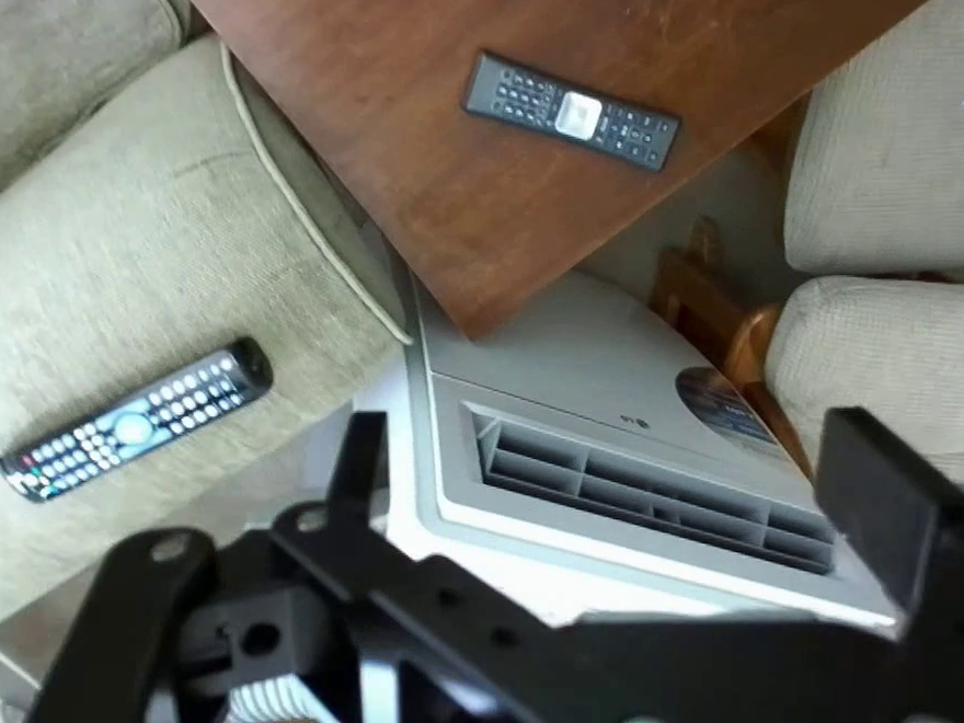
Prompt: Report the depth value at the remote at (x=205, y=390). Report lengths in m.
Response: 0.588m

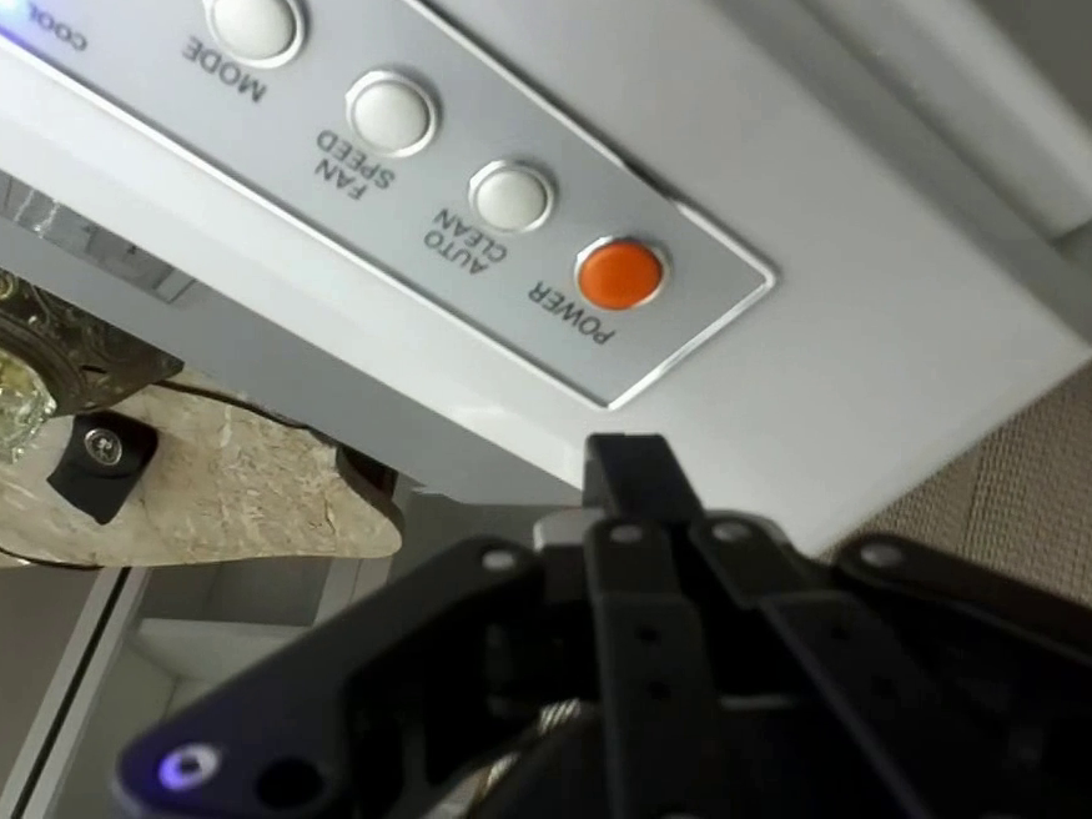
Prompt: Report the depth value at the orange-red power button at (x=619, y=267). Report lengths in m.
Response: 0.176m

